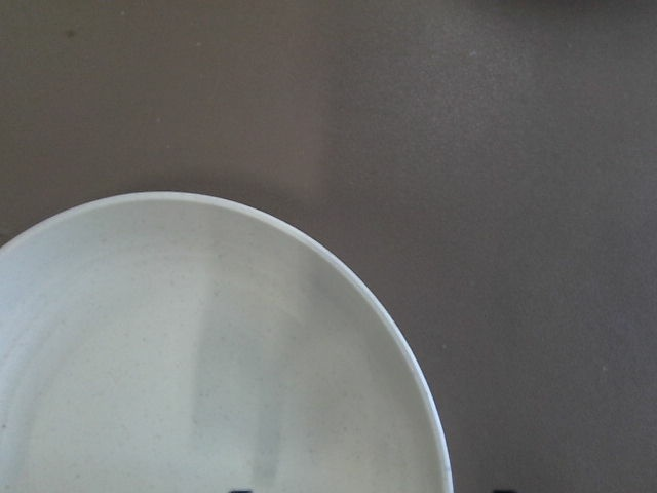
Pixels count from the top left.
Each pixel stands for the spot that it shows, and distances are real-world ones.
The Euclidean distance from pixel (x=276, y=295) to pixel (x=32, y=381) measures 10 cm.
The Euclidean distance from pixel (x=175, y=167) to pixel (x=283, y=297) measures 7 cm.
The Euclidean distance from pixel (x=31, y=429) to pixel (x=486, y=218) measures 19 cm.
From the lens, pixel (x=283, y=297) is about 17 cm away.
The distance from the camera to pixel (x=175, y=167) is 20 cm.
